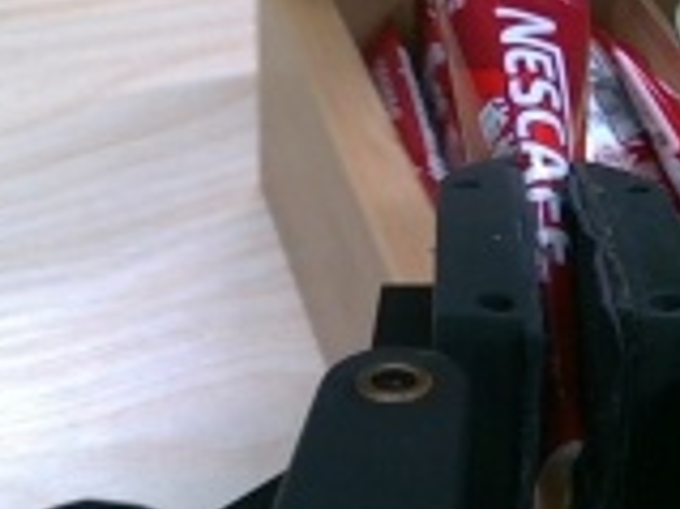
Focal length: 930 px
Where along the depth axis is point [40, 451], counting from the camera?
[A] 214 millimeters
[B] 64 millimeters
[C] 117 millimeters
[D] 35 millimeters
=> [A]
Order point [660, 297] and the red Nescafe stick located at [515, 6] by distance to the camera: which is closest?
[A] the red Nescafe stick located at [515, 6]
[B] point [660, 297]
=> [B]
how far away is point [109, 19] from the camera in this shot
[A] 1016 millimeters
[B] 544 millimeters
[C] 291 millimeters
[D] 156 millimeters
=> [C]
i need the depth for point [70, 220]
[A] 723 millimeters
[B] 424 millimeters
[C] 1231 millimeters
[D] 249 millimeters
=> [D]
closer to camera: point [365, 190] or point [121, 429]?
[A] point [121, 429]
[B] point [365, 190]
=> [B]
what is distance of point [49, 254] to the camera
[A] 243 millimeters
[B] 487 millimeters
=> [A]
